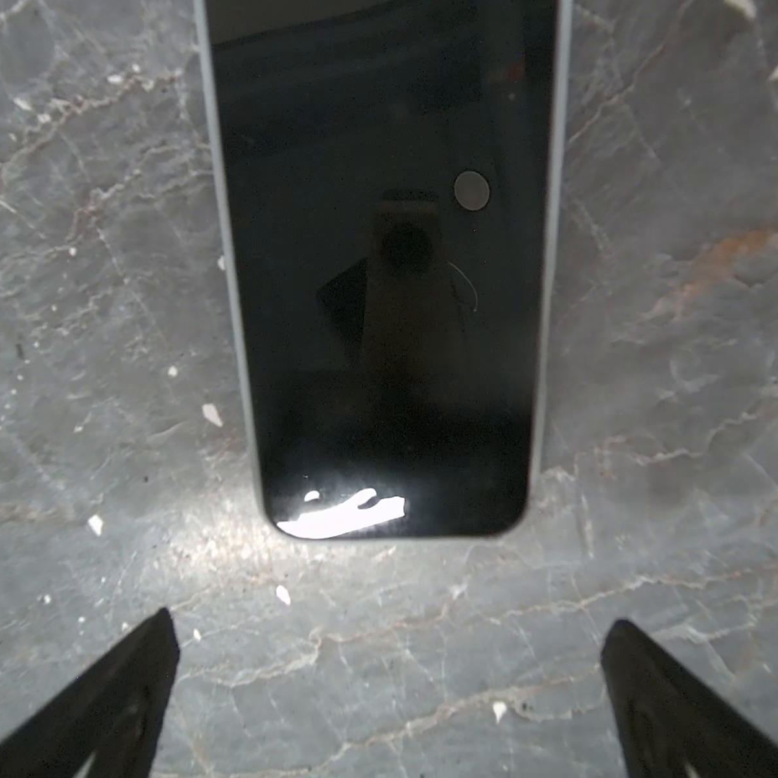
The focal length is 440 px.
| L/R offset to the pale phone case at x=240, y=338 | 0.04 m to the left |
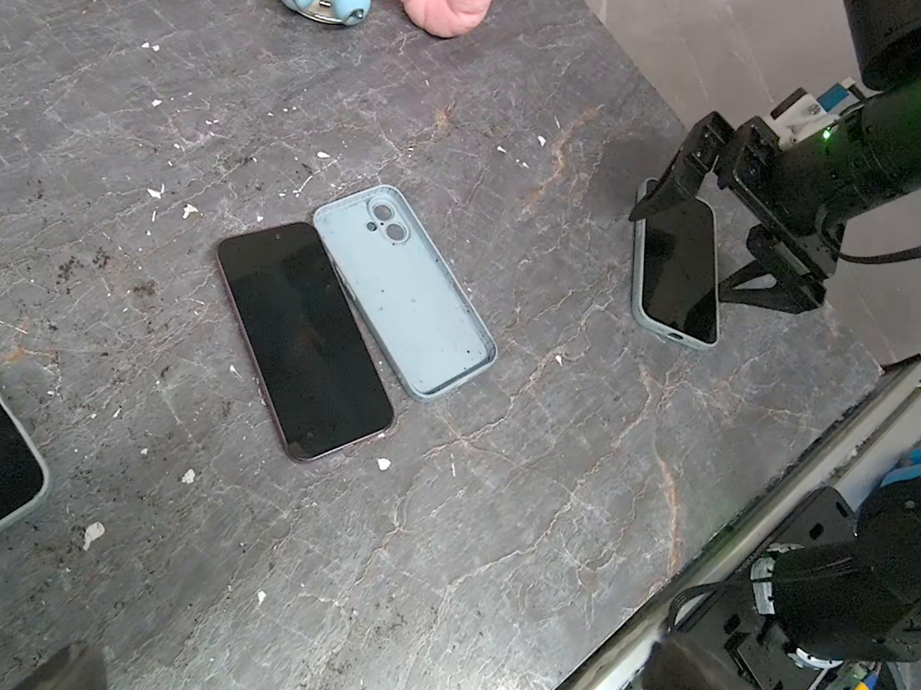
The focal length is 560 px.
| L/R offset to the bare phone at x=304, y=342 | 0.04 m to the left |
